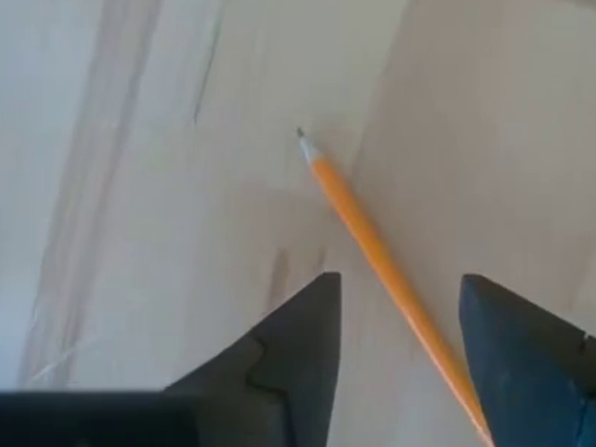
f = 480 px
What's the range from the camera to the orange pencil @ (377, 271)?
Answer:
It's about 17.0 cm away.
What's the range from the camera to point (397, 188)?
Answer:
It's about 17.0 cm away.
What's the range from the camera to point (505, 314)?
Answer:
It's about 7.9 cm away.
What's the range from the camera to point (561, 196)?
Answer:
It's about 15.5 cm away.
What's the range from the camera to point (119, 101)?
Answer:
It's about 19.7 cm away.
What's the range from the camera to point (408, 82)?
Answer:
It's about 16.6 cm away.
